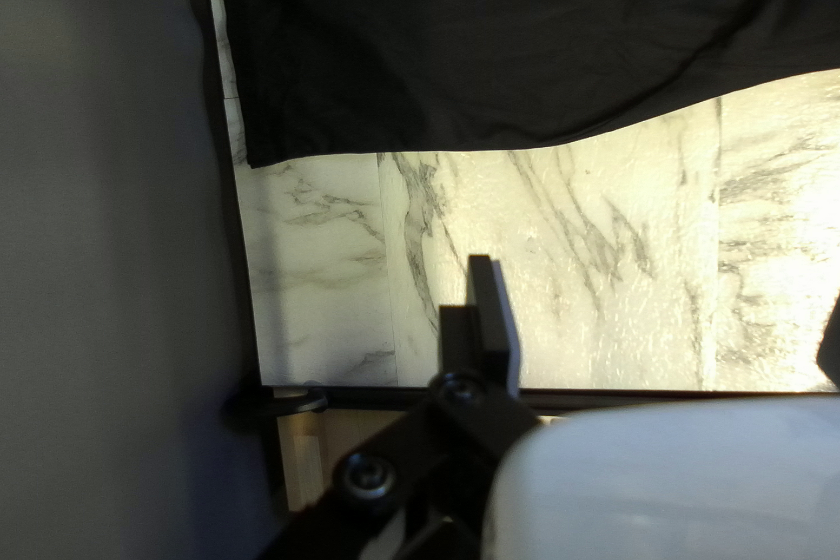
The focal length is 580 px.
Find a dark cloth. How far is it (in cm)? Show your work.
Location: (391, 64)
Opposite edges: (236, 70), (813, 70)
Span in the image = 813 - 236 = 577 px
Real span: about 51.3 cm
Depth = focal length * real span / span in the image = 580 * 51.3 / 577 = 51.6 cm
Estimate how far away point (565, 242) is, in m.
0.546
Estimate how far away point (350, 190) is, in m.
0.583
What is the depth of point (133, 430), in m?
0.506
